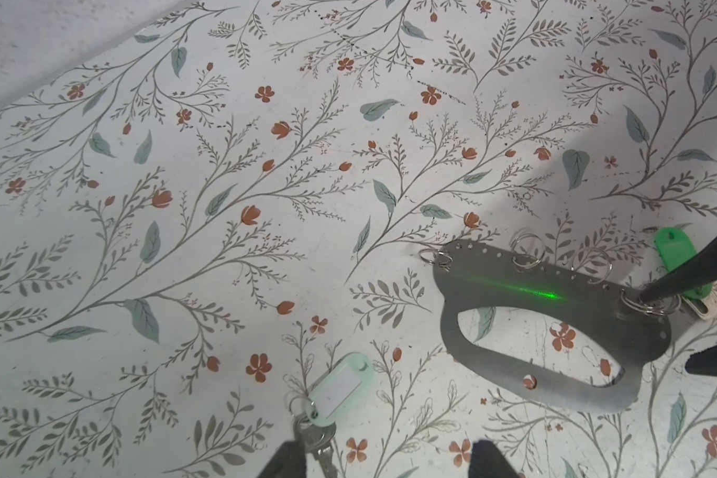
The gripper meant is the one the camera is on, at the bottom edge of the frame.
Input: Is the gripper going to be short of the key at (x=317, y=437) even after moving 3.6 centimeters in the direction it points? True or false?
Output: true
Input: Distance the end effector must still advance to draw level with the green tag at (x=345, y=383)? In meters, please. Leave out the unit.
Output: 0.104
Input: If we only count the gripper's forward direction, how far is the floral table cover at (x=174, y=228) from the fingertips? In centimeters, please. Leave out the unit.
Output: 18.8
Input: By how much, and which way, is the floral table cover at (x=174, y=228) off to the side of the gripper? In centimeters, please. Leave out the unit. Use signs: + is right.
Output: -15.7
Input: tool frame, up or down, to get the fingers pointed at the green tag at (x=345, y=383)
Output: down
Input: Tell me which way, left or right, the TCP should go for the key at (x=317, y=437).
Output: left
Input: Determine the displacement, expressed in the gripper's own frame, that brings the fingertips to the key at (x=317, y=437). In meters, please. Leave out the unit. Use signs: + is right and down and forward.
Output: (-0.040, 0.100, 0.085)
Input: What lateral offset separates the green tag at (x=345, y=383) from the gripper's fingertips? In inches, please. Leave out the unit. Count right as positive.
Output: -0.9
